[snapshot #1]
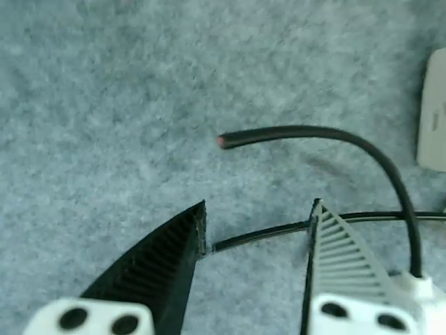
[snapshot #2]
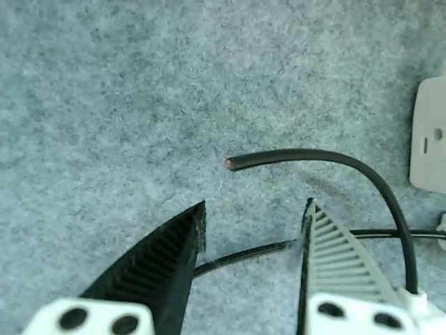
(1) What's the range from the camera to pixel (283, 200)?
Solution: Approximately 14 centimetres
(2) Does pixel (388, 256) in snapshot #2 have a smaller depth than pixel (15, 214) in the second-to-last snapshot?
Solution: Nope
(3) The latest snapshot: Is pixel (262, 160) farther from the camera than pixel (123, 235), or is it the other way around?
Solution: Pixel (123, 235)
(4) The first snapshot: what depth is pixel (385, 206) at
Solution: Approximately 14 centimetres
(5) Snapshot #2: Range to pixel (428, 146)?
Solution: Approximately 13 centimetres
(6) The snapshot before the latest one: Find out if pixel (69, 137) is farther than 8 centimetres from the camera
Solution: Yep
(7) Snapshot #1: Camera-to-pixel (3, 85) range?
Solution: Approximately 12 centimetres
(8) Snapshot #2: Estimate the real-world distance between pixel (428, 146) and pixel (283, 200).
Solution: Approximately 7 centimetres
